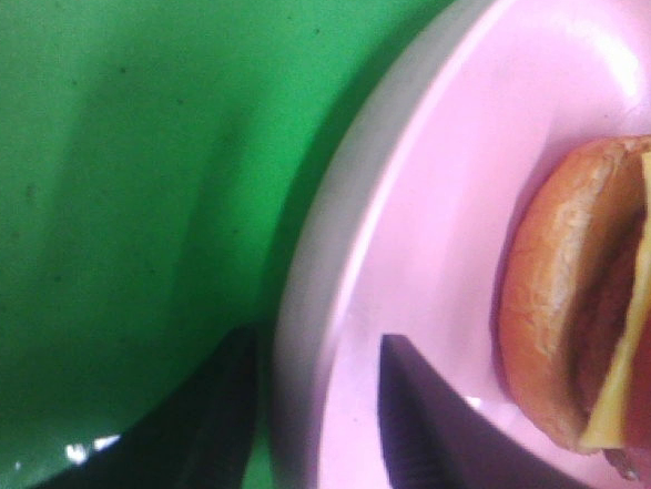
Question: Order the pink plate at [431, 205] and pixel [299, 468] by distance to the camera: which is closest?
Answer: pixel [299, 468]

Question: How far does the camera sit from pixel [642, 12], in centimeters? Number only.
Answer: 16.0

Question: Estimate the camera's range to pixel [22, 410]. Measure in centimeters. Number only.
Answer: 9.3

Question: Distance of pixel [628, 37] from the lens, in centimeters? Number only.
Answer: 16.6

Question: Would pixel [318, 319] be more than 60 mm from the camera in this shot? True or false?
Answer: true

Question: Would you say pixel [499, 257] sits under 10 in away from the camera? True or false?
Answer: true

